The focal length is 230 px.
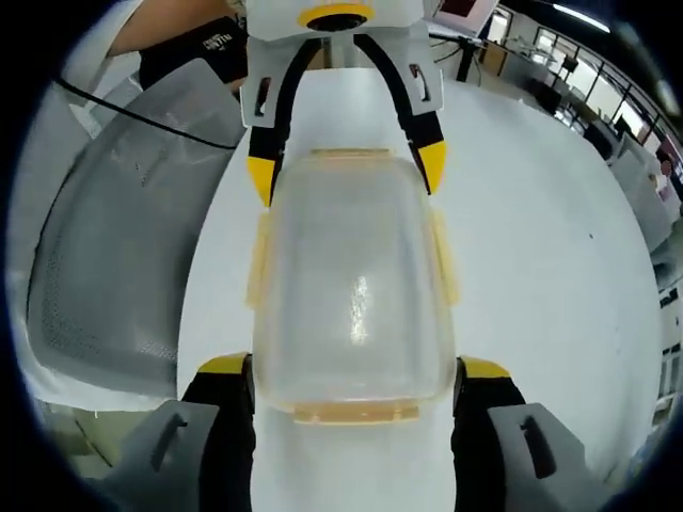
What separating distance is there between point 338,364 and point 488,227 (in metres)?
0.21

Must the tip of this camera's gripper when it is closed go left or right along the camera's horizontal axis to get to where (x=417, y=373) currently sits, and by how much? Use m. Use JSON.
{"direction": "right", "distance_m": 0.027}

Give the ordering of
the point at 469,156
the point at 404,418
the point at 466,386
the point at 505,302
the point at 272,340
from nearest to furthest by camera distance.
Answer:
the point at 466,386 < the point at 404,418 < the point at 272,340 < the point at 505,302 < the point at 469,156

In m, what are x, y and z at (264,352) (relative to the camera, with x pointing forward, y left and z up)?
(0.122, 0.052, -0.056)

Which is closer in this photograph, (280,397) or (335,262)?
(280,397)

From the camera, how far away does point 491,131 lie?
12.25 inches

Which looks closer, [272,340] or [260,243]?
[272,340]

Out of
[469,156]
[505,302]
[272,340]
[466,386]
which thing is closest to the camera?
[466,386]

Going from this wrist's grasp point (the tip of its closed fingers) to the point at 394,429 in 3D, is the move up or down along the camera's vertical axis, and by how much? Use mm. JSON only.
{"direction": "down", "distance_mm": 81}

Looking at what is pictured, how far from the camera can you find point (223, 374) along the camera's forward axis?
77 millimetres

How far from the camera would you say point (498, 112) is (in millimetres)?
360

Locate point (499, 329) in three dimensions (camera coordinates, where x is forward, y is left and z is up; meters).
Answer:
(0.174, -0.142, -0.065)

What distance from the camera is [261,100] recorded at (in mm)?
109

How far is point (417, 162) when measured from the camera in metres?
0.14

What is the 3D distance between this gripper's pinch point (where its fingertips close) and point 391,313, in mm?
27

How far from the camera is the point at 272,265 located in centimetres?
14.3

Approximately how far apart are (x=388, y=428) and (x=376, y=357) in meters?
0.08

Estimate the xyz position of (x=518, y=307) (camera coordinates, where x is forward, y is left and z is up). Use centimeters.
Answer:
(18.1, -17.1, -4.8)

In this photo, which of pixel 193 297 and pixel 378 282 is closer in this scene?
pixel 378 282

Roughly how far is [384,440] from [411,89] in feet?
0.82

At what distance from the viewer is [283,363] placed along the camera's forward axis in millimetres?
120

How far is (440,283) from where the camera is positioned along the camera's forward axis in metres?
0.14

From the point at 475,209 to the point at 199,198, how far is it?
354mm

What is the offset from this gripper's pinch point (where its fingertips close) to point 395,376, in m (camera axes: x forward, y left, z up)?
(-0.014, -0.014, -0.010)

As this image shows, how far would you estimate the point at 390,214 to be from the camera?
0.515 ft

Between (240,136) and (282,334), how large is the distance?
346mm

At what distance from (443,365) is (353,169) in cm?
15.4
